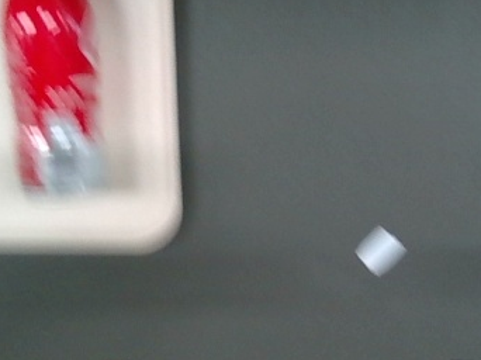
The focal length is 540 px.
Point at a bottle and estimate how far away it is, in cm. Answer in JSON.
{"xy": [51, 93], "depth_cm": 30.1}
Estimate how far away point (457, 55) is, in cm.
38.2
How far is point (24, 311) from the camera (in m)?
0.405
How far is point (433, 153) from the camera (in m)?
0.396
